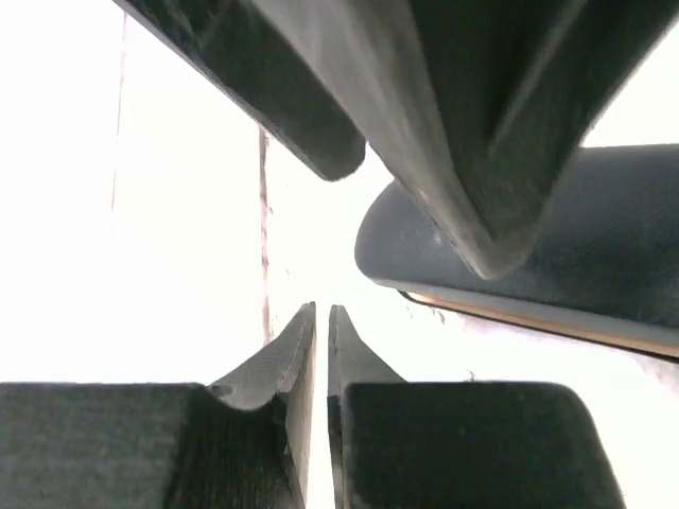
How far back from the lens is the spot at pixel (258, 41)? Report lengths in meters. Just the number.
0.08
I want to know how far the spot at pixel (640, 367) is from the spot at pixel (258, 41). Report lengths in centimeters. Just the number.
16
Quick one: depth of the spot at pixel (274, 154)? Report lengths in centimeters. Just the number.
32
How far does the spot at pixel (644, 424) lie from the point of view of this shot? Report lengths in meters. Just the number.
0.14
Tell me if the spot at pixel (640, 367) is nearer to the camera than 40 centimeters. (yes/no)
Yes
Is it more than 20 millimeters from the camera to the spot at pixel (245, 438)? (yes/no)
Yes
